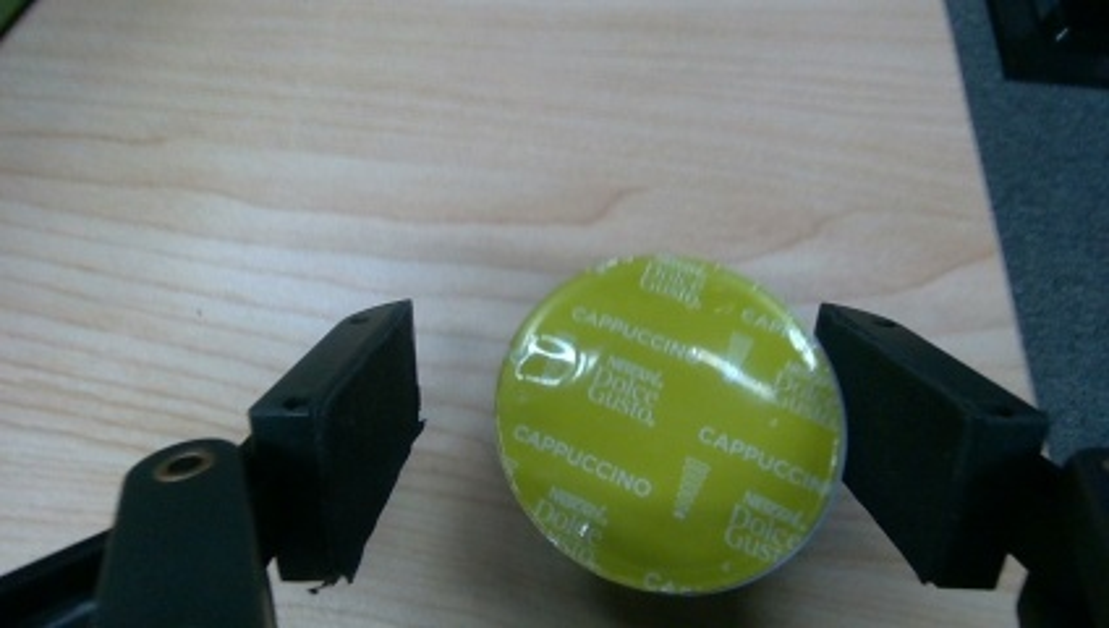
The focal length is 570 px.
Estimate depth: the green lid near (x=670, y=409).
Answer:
Roughly 0.088 m from the viewpoint.
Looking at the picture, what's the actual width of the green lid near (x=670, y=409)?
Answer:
Around 0.050 m, I'd say.
